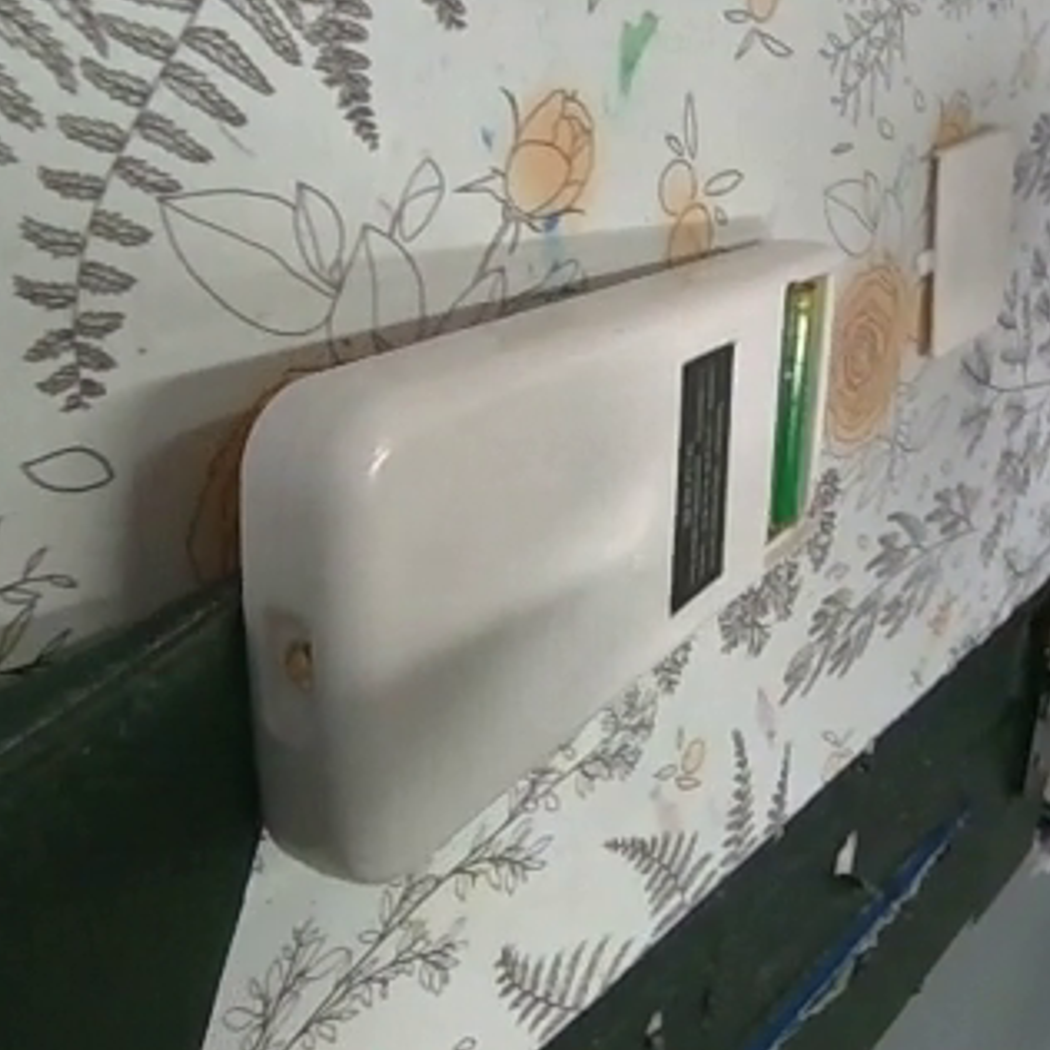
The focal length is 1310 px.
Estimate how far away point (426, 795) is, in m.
0.14
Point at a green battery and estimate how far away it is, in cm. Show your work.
Position in the image: (802, 300)
Edges: (786, 530), (804, 285)
Span in the image = √((804 − 786)² + (530 − 285)²) = 246 px
Real span ≈ 4.1 cm
Depth = focal length × real span / span in the image = 1310 × 4.1 / 246 = 21.8 cm
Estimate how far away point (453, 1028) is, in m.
0.20
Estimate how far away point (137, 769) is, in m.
0.11
